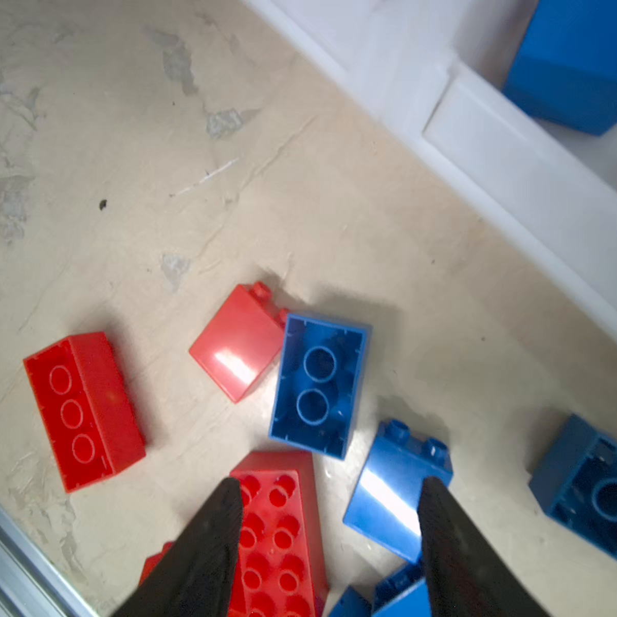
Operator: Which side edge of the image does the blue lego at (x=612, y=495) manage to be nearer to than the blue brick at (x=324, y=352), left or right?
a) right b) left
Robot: a)
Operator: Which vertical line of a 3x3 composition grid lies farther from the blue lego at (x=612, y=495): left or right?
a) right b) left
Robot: b)
